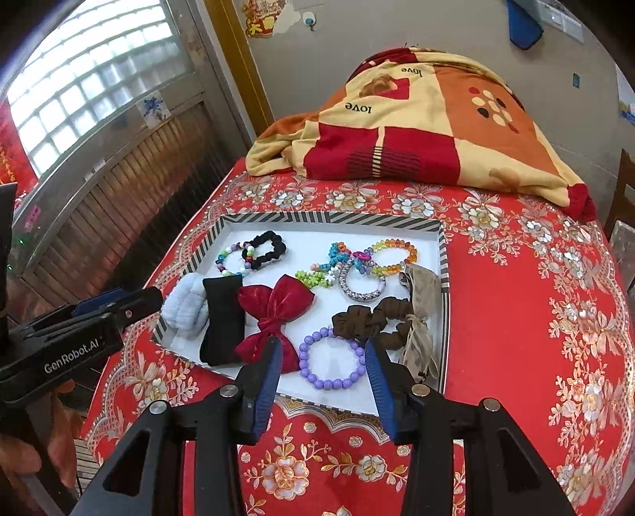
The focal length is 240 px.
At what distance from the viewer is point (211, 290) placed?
0.270 meters

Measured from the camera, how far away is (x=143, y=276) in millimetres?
470

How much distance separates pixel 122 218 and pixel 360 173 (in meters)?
0.504

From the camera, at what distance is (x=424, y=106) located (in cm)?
36.2

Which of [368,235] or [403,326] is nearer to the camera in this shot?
[403,326]

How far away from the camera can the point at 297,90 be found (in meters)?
0.625

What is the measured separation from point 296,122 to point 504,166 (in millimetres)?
425

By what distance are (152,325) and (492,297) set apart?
477 millimetres

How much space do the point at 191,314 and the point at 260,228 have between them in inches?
6.75

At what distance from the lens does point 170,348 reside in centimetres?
27.9

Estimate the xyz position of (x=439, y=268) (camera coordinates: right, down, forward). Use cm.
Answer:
(13.9, -1.5, 26.0)

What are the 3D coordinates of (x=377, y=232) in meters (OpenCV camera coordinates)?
(0.076, -0.065, 0.315)

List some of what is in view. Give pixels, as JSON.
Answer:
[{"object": "purple bracelet", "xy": [332, 359]}]

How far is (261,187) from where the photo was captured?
46.1 cm

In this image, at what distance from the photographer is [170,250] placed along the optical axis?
42.1 cm

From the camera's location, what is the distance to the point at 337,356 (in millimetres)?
240

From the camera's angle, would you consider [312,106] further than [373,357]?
Yes

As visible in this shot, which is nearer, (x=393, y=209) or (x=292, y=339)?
(x=292, y=339)
